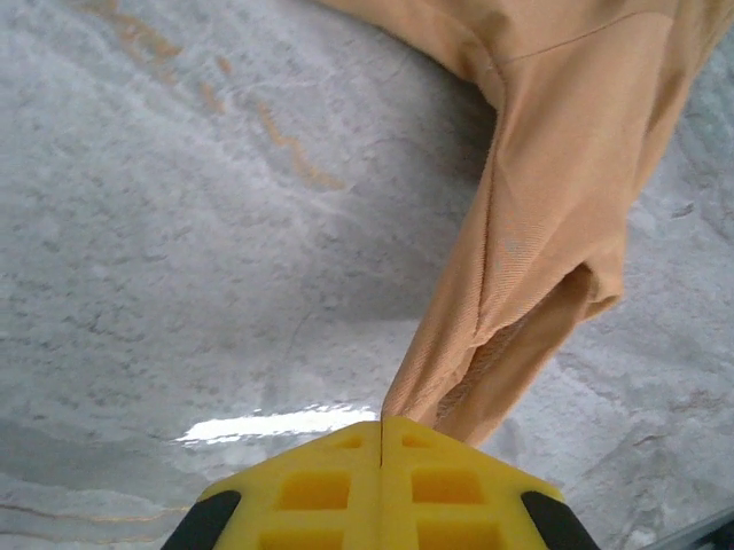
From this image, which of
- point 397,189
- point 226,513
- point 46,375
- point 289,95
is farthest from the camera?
point 397,189

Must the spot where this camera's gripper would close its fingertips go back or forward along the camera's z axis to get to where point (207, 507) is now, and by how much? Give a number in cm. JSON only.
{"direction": "back", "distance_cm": 3.4}

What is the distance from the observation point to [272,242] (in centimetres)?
12.4

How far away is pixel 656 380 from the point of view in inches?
9.71

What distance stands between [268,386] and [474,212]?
74 millimetres

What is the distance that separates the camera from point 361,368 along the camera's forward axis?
143 millimetres

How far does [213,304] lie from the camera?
11.7 cm

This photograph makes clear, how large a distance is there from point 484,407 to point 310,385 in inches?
2.20

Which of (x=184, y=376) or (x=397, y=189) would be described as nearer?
(x=184, y=376)

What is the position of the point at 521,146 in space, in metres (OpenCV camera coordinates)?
(0.040, -0.035, 0.121)

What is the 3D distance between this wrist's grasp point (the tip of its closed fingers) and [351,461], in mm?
22

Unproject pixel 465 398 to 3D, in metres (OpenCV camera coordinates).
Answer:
(0.030, 0.040, 0.147)

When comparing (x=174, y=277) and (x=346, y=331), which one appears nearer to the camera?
(x=174, y=277)

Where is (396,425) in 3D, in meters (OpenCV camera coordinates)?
(0.004, 0.028, 0.085)

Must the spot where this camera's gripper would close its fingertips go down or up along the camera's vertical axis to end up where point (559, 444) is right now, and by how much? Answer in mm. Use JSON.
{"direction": "down", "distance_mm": 41}

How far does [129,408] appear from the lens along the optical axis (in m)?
0.108

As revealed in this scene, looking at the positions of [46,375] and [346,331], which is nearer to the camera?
[46,375]

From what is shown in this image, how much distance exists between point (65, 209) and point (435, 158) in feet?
0.349

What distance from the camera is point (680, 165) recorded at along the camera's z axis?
0.790 feet

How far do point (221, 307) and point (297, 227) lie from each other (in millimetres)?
30

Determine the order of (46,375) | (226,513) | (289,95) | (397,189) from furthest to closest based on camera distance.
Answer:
1. (397,189)
2. (289,95)
3. (46,375)
4. (226,513)

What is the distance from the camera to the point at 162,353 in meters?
0.111

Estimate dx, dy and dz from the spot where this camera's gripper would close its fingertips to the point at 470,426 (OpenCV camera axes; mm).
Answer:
(30, 13, 49)

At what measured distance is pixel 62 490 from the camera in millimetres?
102

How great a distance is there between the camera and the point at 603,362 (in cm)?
21.7

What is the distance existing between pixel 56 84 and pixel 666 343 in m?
0.290

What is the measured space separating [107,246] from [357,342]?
0.241 ft
